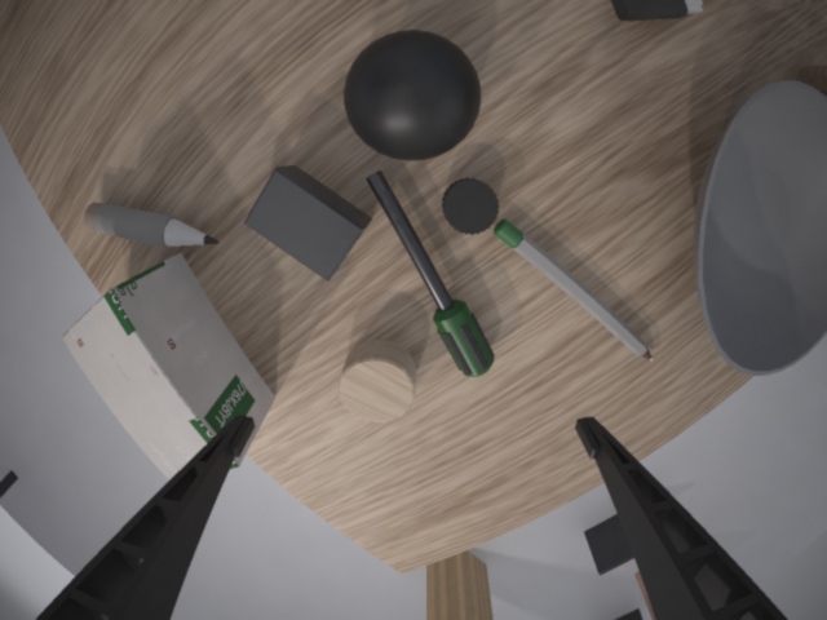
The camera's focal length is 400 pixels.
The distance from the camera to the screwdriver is 7.7 in.
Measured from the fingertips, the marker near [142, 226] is 7.1 in away.
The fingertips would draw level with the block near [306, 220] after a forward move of 3.0 in.
